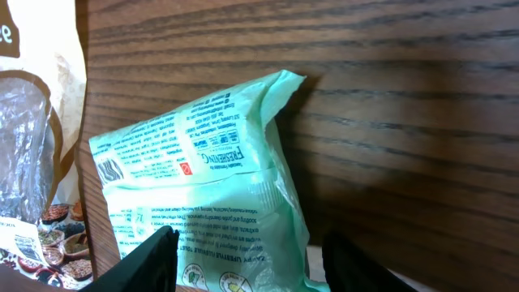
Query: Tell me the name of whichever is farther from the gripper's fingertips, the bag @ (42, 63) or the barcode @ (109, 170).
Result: bag
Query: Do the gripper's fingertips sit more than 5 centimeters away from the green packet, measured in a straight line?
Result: No
